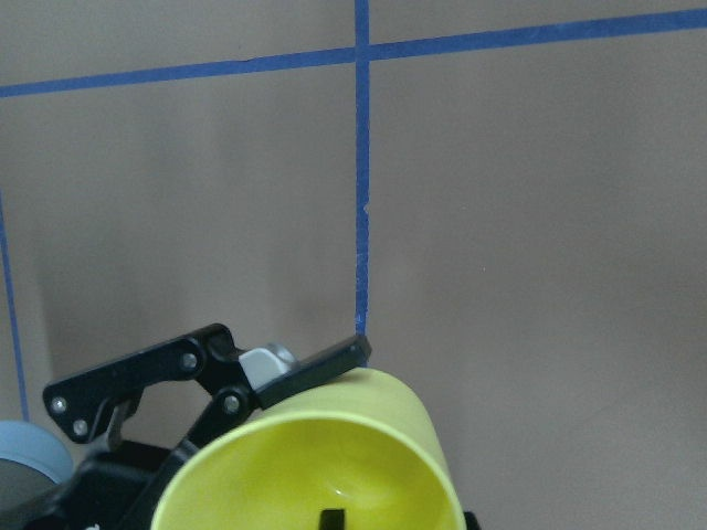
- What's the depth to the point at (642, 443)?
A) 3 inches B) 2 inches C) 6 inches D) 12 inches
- D
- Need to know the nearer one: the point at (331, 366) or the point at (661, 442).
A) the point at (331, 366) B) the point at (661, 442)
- A
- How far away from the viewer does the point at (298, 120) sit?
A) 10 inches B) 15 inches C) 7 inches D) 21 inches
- B
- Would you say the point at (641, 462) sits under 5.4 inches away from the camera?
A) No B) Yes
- A
